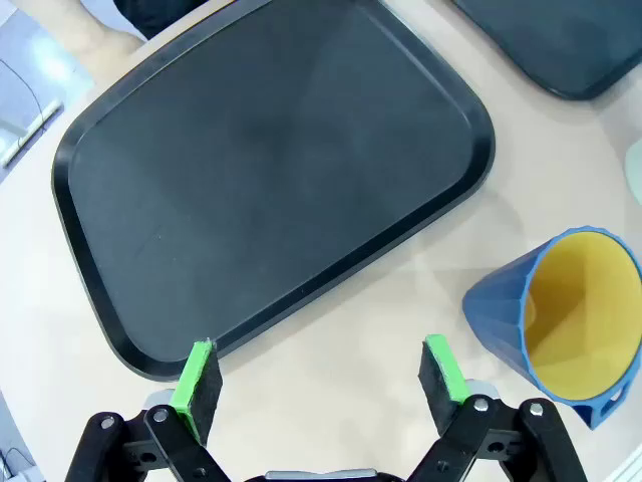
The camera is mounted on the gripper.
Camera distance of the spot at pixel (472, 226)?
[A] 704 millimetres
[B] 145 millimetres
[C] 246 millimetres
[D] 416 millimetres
C
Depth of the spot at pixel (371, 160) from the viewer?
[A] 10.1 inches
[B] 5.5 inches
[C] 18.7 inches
A
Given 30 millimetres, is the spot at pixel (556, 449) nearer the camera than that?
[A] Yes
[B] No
B
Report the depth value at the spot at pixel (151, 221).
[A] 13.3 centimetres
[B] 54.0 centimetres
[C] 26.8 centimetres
C
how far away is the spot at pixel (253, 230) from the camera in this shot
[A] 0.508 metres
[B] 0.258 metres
B
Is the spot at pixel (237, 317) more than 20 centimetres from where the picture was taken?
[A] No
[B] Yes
B
